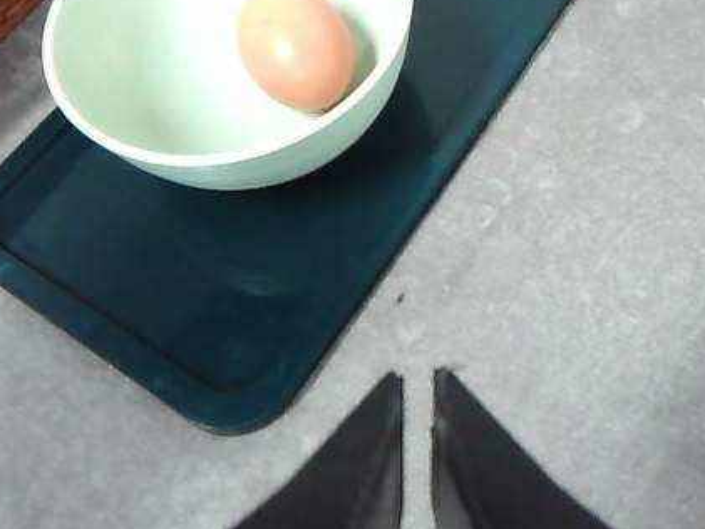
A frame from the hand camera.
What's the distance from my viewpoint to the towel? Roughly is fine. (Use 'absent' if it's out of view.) absent
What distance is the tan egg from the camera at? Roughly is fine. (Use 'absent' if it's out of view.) 28 cm
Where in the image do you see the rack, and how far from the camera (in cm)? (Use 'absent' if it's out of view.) absent
